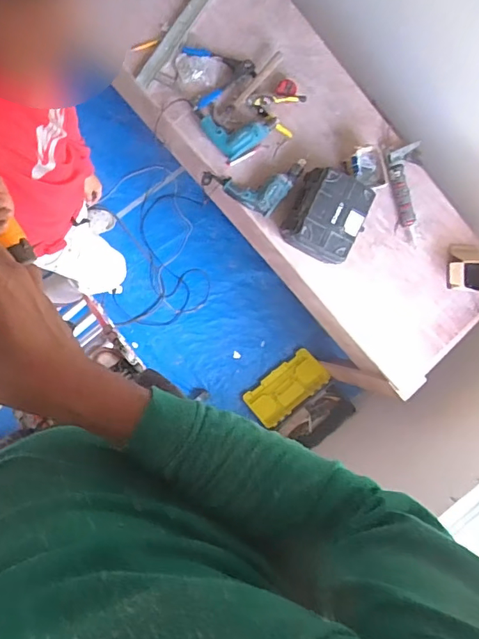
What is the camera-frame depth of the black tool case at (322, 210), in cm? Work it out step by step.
Edge pixels: (347, 174), (307, 254)
Real size across the view ≈ 29.6 cm
Apparent size = √((347 − 307)² + (254 − 174)²) = 89 px
Focal length ≈ 480 px
Depth = focal length × real size / apparent size = 480 × 29.6 / 89 = 159.6 cm
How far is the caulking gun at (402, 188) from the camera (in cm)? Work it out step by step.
Edge pixels: (415, 141), (411, 245)
Real size across the view ≈ 35.7 cm
Apparent size = √((415 − 411)² + (245 − 141)²) = 104 px
Depth = focal length × real size / apparent size = 480 × 35.7 / 104 = 164.8 cm
